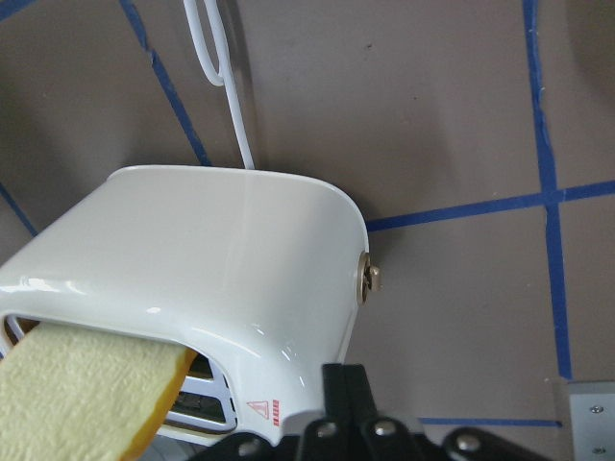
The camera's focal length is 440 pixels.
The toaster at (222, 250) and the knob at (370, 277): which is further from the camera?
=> knob
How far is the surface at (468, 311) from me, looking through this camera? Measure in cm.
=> 37.2
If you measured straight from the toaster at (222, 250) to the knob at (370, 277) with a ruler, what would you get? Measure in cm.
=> 10.7
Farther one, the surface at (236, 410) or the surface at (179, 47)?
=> surface at (179, 47)
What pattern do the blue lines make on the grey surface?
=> The blue lines cross each other to form a grid.
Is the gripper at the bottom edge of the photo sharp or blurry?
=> Somewhat blurry
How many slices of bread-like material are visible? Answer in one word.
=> One
